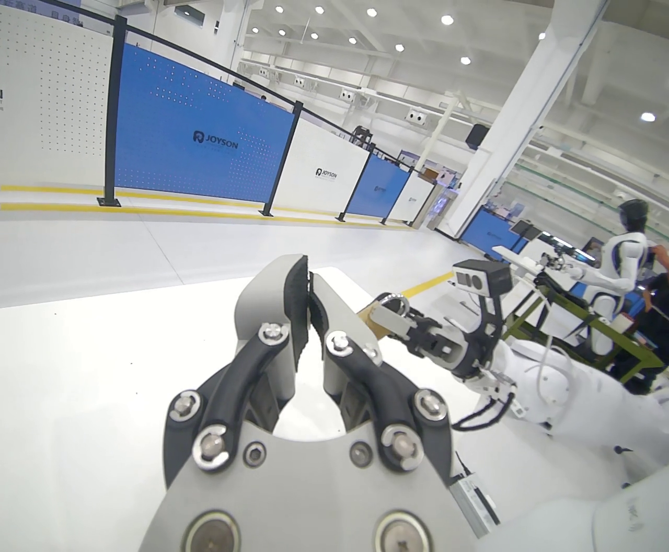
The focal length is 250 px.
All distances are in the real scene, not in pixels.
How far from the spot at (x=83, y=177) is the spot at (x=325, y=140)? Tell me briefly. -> roughly 7.5 ft
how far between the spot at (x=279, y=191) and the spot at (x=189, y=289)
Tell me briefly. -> Around 8.2 ft.
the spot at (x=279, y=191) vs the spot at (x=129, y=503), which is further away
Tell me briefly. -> I'd go with the spot at (x=279, y=191).
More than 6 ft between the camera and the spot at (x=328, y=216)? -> yes
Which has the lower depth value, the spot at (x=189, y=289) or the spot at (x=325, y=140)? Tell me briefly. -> The spot at (x=189, y=289).
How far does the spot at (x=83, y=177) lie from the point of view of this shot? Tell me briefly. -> Estimated at 5.2 ft.
